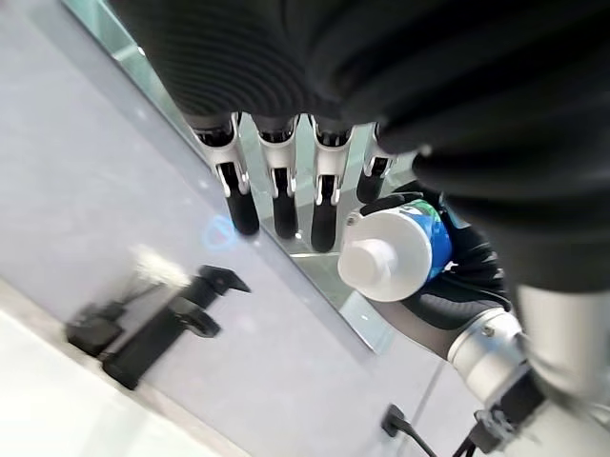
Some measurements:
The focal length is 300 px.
Q1. Judge whether the spot at pixel (35, 72) lies more than 70 cm away from the camera. Answer in JSON.
A1. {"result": false}

Q2. Judge whether the spot at pixel (422, 248) lies more than 30 cm away from the camera. Answer in JSON.
A2. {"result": false}

Q3. Judge whether the spot at pixel (40, 392) lies more than 20 cm away from the camera. Answer in JSON.
A3. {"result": true}

Q4. Judge whether the spot at pixel (484, 289) lies more than 11 cm away from the camera. Answer in JSON.
A4. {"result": true}

